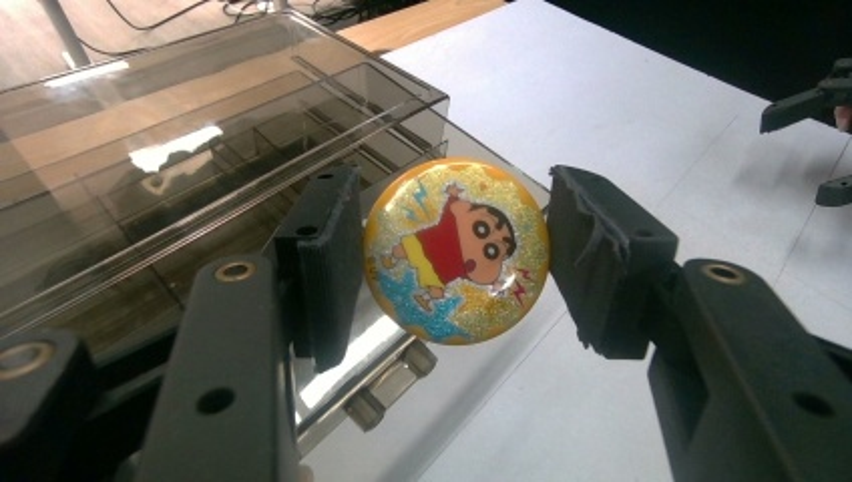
Q1. Does the glittery yellow-orange button badge near x=457, y=246 surpass 24 millimeters in width? True or false?
A1. True.

Q2. Give me the depth of the glittery yellow-orange button badge near x=457, y=246. Answer in a sentence.
A2. That's 92 millimeters.

